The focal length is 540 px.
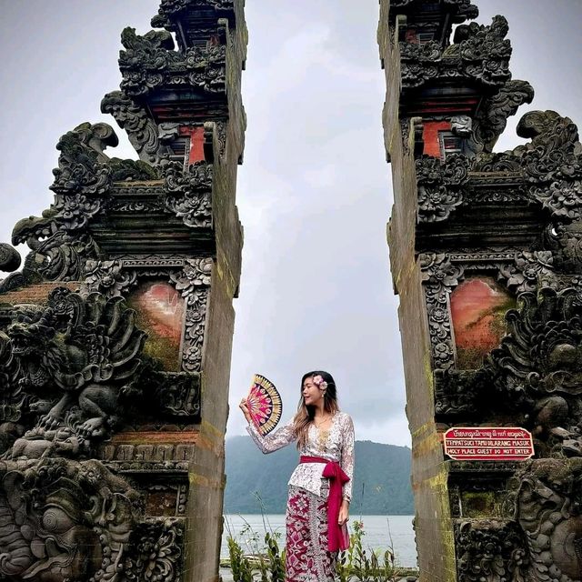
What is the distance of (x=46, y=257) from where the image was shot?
9578 millimetres

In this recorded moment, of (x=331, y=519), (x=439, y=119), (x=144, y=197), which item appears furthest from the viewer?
(x=439, y=119)

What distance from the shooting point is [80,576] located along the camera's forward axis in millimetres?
5910

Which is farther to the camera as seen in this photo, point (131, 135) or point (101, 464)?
point (131, 135)

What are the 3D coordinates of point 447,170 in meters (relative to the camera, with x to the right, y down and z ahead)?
(2.56, -1.97, 8.80)

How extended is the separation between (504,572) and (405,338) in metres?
4.54

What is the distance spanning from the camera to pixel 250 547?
36.9 feet

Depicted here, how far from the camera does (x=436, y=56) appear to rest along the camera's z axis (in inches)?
422

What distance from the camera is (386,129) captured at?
506 inches

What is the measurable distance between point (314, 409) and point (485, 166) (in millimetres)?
6066

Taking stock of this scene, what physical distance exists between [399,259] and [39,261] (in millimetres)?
6673

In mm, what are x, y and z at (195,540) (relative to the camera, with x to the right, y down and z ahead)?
(-1303, 3424, 7391)

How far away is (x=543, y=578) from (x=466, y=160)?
6.41 m

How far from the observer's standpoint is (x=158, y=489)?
22.7 feet

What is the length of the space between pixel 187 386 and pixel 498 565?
14.9 ft

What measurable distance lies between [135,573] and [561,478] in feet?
15.9

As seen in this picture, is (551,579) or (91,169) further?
(91,169)

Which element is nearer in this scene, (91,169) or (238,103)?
(91,169)

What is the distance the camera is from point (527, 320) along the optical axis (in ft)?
23.6

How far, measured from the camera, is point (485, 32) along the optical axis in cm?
1098

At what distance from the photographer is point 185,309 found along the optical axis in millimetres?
8523

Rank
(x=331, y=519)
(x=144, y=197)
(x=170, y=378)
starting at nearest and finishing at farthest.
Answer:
1. (x=331, y=519)
2. (x=170, y=378)
3. (x=144, y=197)

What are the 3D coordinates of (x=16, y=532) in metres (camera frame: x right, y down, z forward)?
(-2.97, 2.62, 5.84)
